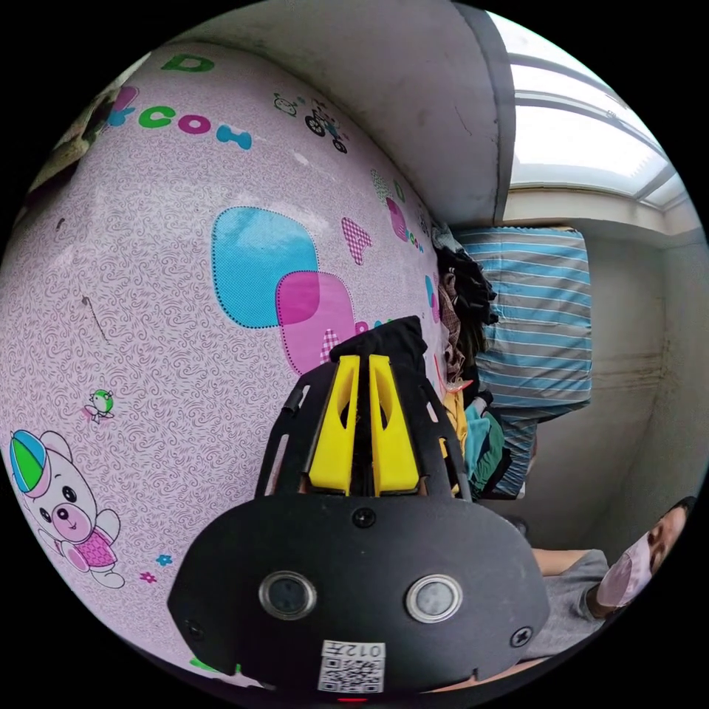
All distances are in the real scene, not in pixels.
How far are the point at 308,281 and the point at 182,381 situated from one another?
158 mm

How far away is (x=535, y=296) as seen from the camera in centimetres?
86.0

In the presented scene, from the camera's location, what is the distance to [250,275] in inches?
6.14

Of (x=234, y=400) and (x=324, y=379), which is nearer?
(x=324, y=379)

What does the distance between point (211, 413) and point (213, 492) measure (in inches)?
2.53

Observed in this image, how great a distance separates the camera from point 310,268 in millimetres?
216

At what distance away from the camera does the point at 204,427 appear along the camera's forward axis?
12.1 centimetres

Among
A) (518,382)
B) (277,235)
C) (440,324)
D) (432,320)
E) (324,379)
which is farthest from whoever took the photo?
(518,382)

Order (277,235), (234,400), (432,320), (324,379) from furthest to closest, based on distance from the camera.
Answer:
(432,320) → (277,235) → (234,400) → (324,379)

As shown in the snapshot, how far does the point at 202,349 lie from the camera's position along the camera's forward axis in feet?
0.408

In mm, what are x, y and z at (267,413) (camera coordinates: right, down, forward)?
(-78, 46, 169)

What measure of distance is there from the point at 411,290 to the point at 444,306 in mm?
378

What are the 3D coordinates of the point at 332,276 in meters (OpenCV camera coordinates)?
(-0.031, -0.105, 0.247)

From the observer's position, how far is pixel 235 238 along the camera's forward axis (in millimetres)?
140

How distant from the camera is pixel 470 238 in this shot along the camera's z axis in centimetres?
100.3

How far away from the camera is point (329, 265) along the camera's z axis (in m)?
0.241

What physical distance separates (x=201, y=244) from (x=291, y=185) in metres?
0.141

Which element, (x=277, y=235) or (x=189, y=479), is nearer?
(x=189, y=479)

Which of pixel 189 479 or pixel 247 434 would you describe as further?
pixel 247 434

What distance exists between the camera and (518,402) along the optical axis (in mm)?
1031

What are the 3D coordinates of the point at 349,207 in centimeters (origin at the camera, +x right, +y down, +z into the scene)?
(-1.2, -24.8, 28.3)

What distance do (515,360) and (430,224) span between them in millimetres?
876

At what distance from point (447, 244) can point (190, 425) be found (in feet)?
3.578
